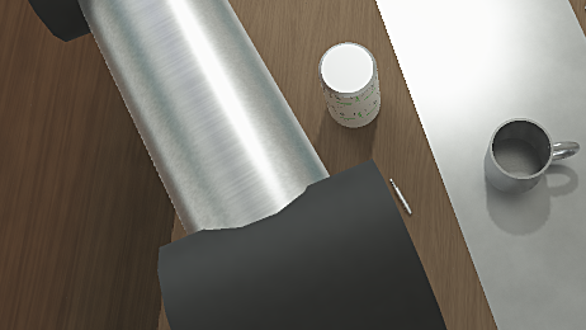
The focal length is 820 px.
### Order the surface at <197, 305> and the can at <350, 84> by distance to the camera: which is closest?
[1] the surface at <197, 305> [2] the can at <350, 84>
1

### Range to the surface at <166, 221>?
[1] 1.32 metres [2] 2.25 metres [3] 3.83 metres [4] 0.78 metres
1

### If you measured from the camera, would the surface at <147, 298> or the surface at <113, 95> be closer?
[1] the surface at <113, 95> [2] the surface at <147, 298>
1

### Tell me the distance from the viewpoint to the surface at <104, 279>.
[1] 2.25 metres [2] 1.09 metres [3] 9.71 metres [4] 4.68 metres
2

